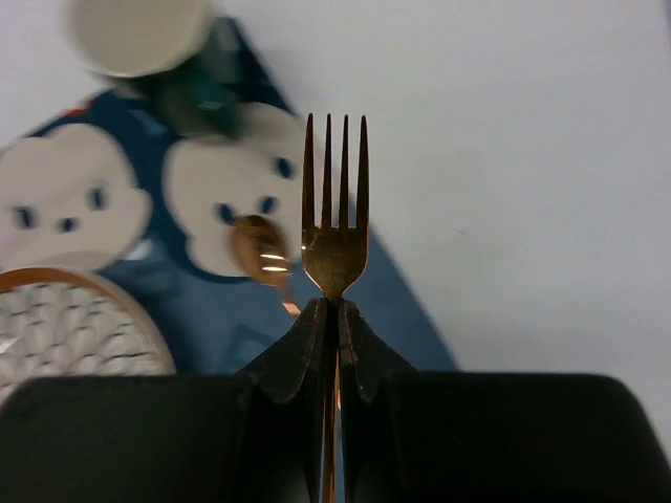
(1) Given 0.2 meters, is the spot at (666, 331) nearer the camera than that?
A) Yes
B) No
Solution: B
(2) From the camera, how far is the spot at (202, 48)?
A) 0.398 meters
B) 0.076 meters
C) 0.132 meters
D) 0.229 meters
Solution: D
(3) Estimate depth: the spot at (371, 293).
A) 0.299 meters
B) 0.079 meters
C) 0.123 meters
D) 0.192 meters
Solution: A
